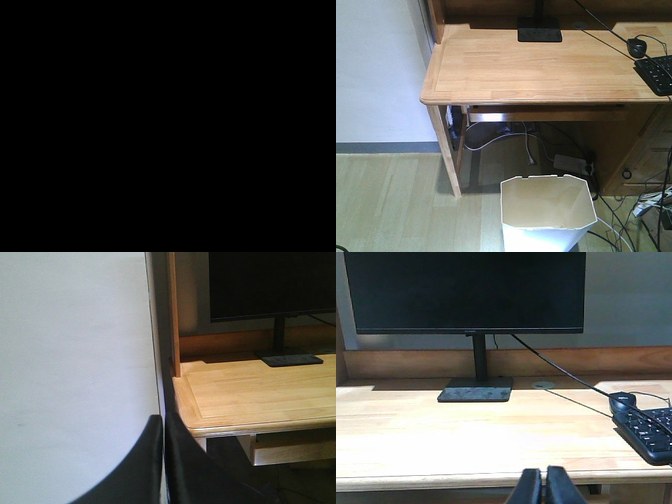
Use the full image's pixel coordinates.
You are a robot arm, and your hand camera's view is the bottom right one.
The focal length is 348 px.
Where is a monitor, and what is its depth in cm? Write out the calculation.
Pixel: (464, 291)
Opposite edges: (355, 324), (582, 324)
Size in pixels = 582 - 355 = 227 px
Actual size ≈ 53.4 cm
Distance = focal length * actual size / size in pixels = 348 * 53.4 / 227 = 81.9 cm
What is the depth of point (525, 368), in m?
1.018
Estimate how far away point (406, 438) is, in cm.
65.5
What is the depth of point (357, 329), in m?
0.818
